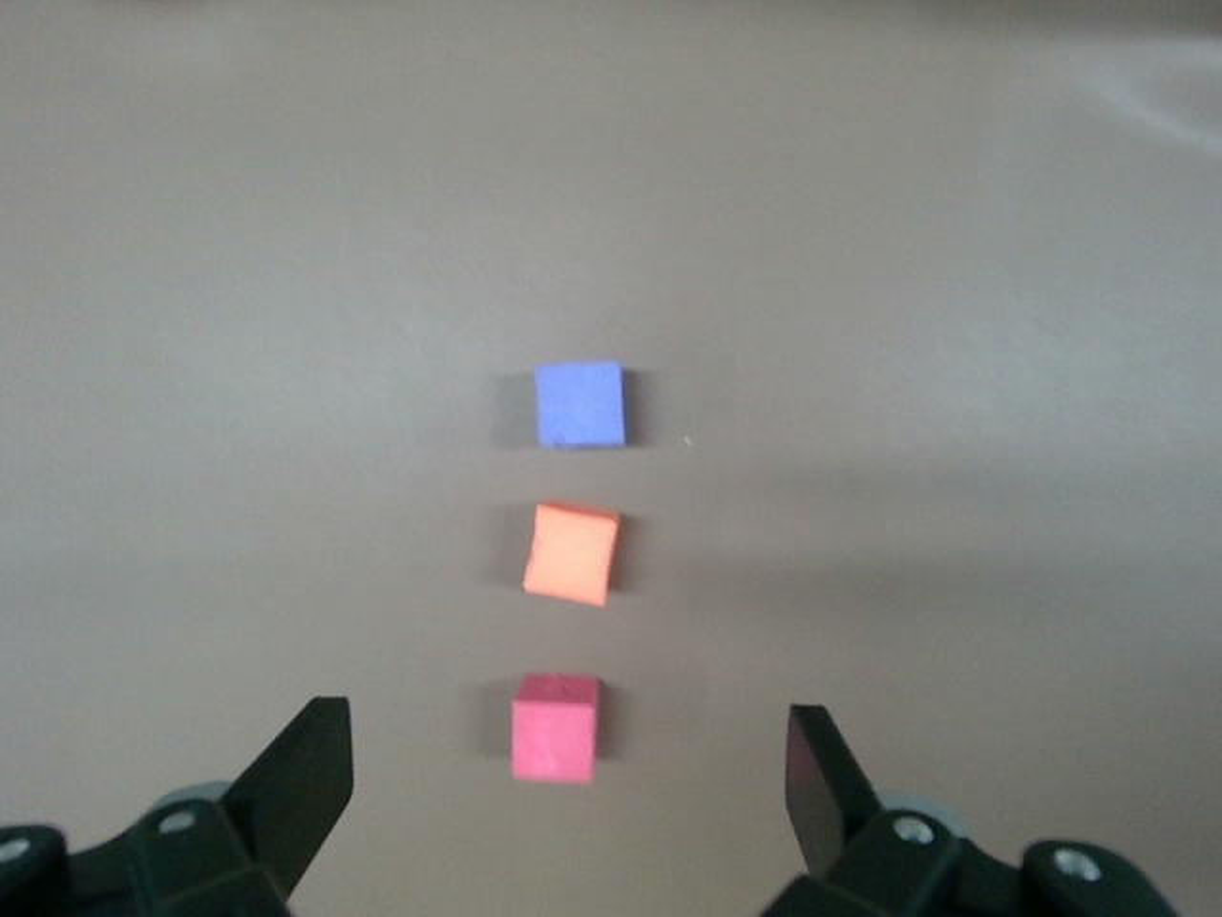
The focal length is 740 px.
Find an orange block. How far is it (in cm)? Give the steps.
Location: (569, 553)
Opposite edges: (564, 599), (580, 507)
Apparent size = √((580 − 564)² + (599 − 507)²) = 93 px
Physical size ≈ 7.2 cm
Depth = focal length × physical size / apparent size = 740 × 7.2 / 93 = 57.3 cm
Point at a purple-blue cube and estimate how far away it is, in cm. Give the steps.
Location: (577, 404)
Opposite edges: (535, 408), (624, 403)
Apparent size = √((624 − 535)² + (408 − 403)²) = 89 px
Physical size ≈ 6.4 cm
Depth = focal length × physical size / apparent size = 740 × 6.4 / 89 = 53.2 cm
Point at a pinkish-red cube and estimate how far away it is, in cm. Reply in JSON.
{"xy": [554, 730], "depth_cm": 55.0}
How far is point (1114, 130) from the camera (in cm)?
56.6
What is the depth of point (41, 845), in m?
0.097
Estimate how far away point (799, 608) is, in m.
0.597
